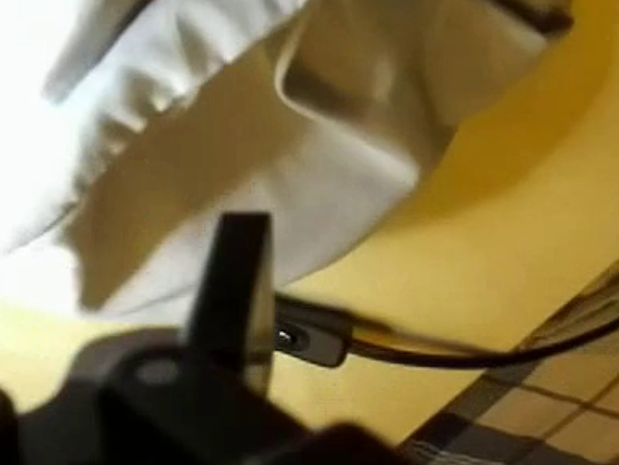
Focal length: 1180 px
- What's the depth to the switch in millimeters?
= 473
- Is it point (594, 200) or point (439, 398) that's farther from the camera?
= point (439, 398)
